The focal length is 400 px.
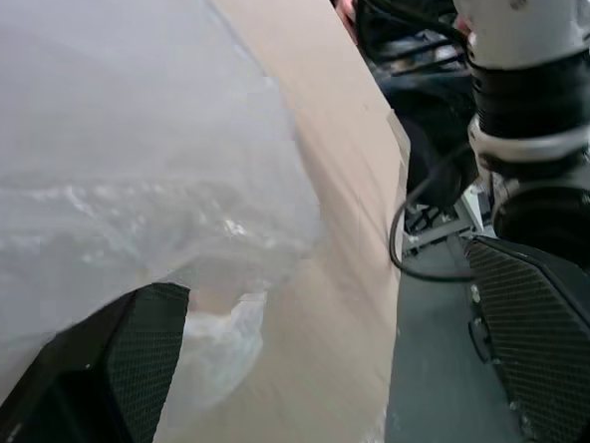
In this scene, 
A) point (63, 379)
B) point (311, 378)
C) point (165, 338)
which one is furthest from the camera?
point (311, 378)

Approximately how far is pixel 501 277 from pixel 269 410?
82 mm

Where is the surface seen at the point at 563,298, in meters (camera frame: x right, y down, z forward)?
(0.046, 0.013, 0.066)

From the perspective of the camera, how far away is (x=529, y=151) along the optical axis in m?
0.186

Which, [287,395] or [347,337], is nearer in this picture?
[287,395]

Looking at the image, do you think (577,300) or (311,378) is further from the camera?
(311,378)

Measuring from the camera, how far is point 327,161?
0.273 m

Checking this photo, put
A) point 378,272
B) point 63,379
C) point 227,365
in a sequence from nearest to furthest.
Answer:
point 63,379 < point 227,365 < point 378,272

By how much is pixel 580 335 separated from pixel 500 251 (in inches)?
1.05

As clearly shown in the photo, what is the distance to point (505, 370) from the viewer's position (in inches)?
3.08

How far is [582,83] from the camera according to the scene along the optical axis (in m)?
0.164

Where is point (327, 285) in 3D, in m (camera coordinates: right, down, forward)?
(0.016, 0.032, 0.195)

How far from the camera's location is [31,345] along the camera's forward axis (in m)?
0.070

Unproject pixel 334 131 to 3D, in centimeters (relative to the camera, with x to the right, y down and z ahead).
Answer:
(3.0, -7.0, 30.7)

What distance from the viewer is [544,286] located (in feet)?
0.229

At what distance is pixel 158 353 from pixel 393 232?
24.8 cm

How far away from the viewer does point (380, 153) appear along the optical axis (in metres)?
0.362

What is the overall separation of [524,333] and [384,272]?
0.201 m

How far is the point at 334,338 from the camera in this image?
18.1cm

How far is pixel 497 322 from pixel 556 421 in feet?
0.070

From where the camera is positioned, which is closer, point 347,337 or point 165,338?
point 165,338

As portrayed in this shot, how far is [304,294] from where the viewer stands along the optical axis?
16.8cm

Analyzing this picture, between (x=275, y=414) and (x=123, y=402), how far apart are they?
0.074 m
